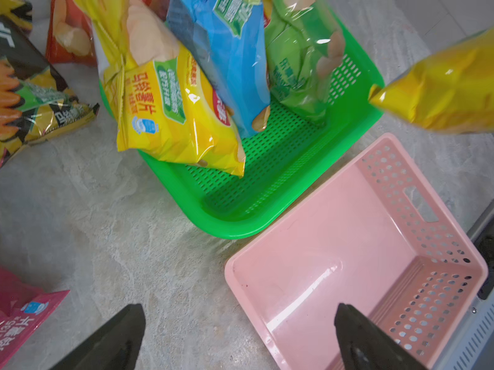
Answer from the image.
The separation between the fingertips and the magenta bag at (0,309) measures 25 cm.
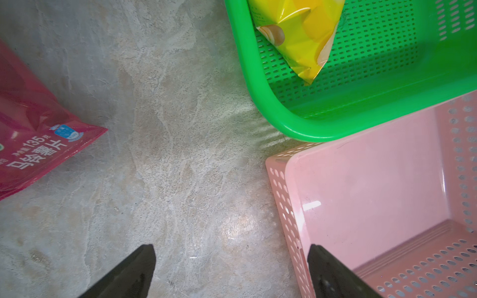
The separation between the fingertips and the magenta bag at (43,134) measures 17 cm.
